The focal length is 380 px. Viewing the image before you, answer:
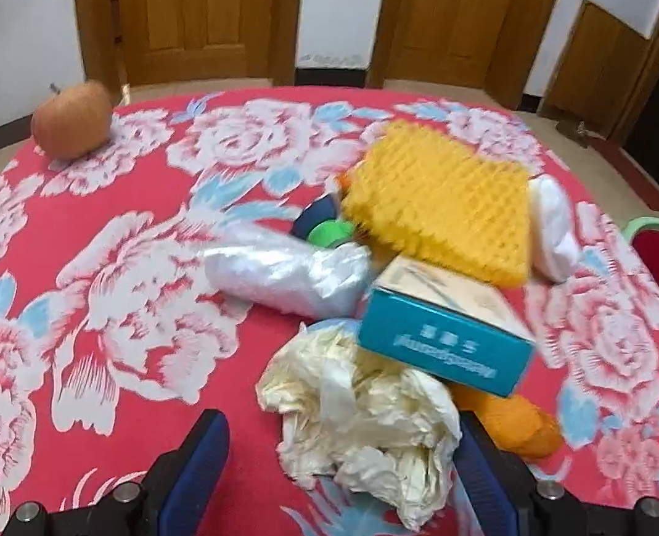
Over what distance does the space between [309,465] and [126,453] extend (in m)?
0.073

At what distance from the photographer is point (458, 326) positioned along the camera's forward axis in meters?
0.097

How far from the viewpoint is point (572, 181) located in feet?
1.011

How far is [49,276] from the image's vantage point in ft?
0.571

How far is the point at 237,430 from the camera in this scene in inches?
5.21

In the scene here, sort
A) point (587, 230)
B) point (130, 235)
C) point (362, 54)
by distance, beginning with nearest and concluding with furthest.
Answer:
point (130, 235) → point (587, 230) → point (362, 54)

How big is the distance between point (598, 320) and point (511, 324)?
142 mm

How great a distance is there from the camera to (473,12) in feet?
5.586

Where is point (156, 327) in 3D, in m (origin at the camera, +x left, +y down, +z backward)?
(0.079, 0.025, -0.160)

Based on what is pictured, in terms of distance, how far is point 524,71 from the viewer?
1780 mm

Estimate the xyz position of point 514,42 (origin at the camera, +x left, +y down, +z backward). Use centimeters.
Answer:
(-105.4, -137.1, -175.7)

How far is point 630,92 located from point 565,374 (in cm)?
289.0

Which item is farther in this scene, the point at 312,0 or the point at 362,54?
the point at 362,54

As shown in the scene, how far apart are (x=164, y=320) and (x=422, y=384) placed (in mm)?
121

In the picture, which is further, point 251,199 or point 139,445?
point 251,199

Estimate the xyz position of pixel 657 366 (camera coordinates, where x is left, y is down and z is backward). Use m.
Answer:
(-0.212, 0.055, -0.170)

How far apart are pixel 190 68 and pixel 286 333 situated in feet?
6.592

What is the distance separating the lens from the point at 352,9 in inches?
56.46

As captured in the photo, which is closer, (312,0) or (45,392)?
(45,392)

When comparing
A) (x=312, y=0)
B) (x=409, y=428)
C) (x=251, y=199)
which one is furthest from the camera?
(x=312, y=0)

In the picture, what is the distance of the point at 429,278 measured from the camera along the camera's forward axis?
0.421ft

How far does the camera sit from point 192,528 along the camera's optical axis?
0.238 ft

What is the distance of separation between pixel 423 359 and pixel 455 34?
2305 millimetres
